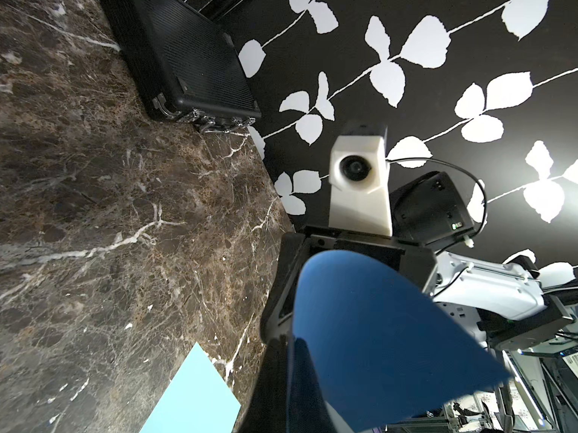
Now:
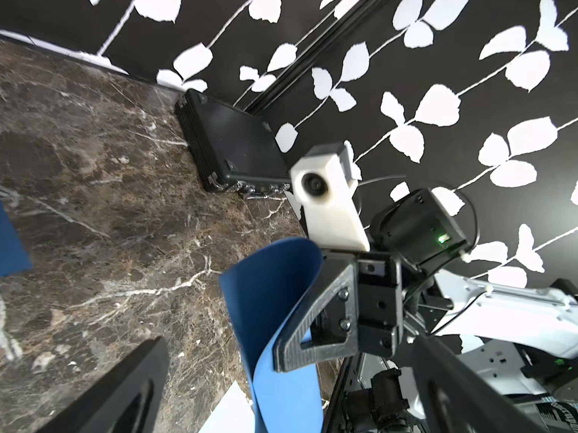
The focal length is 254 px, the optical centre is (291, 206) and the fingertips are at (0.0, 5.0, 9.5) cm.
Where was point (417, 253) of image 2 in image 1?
[426, 235]
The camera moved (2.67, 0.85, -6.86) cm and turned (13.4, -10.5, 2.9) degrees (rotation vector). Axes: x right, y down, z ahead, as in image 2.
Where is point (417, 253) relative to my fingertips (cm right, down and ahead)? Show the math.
Same point in image 1: (426, 235)
Lens distortion: small
With the camera's turn undone = (426, 235) rotated by (-13.4, 10.5, -2.9) degrees = (507, 297)
Parallax in x = 507 - 417 = 90 px
Pixels from centre = 507 - 291 = 216 px
Depth = (focal length * move right - pixels from centre * move ahead) / parallax = (254 * 2.67 - 216 * (-6.86)) / 90 = (678.18 - (-1481.76)) / 90 = 2159.94 / 90 = 24.0 cm
Right of the camera ~ 12.0 cm
Down from the camera ~ 4.2 cm
From the fingertips = (right, down, depth) - fingertips = (12.0, 4.2, 24.0) - (0.0, 5.0, 9.5) = (12.0, -0.8, 14.5) cm
Between the fingers? no
